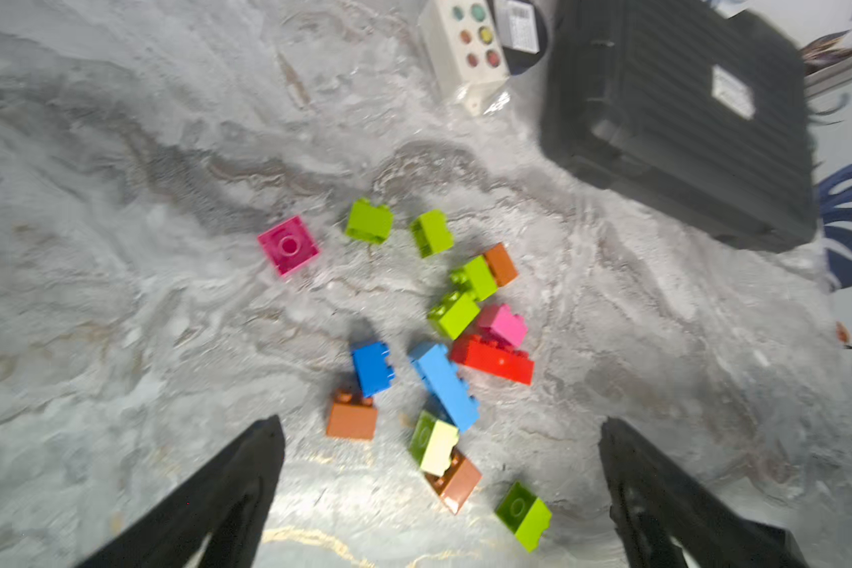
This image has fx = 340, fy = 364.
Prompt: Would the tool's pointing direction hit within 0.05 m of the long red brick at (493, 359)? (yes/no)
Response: No

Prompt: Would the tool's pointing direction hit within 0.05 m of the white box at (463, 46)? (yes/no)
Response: No

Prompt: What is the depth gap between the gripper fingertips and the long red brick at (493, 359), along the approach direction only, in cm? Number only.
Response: 14.7

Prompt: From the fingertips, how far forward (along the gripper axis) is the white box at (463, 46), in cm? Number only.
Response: 29.0

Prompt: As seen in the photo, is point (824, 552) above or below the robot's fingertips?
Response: Below

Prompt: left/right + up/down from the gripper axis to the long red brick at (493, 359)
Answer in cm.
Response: 4.3 right / 11.3 down

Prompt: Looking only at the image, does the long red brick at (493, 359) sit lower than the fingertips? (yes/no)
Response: No

